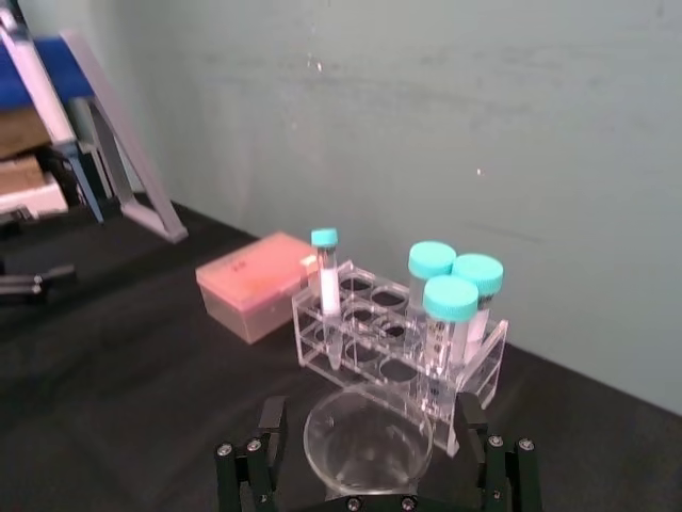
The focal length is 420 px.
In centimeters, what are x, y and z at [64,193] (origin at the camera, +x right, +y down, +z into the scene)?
(-106.8, -24.5, 161.1)

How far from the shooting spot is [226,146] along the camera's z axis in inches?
42.12

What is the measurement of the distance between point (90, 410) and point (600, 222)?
621 mm

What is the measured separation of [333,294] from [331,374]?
0.251 feet

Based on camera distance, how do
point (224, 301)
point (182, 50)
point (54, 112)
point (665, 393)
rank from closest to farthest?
point (224, 301), point (54, 112), point (665, 393), point (182, 50)

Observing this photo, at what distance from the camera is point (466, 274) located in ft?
0.915

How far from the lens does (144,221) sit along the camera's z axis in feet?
2.146

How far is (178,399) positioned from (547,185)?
1.744 feet

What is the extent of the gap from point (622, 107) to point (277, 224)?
757 millimetres

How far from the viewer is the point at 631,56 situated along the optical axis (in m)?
0.466

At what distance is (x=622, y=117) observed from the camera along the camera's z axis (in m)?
0.495

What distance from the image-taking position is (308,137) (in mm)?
854

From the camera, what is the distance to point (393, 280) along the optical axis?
0.861 meters

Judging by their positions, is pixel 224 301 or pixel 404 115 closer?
pixel 224 301

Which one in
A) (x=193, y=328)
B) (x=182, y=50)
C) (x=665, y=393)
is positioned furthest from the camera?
(x=182, y=50)

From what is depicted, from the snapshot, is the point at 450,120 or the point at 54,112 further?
the point at 450,120

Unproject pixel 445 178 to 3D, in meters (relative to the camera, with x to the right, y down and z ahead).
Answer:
(0.172, -0.127, 0.684)

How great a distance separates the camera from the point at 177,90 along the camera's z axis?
1114 millimetres

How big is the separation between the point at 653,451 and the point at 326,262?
27.3cm

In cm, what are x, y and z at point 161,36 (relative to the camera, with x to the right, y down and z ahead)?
(-45.7, -56.2, 106.2)

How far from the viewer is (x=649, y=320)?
56.8cm

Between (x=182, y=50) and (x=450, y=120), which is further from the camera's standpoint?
(x=182, y=50)

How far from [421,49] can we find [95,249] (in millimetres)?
558
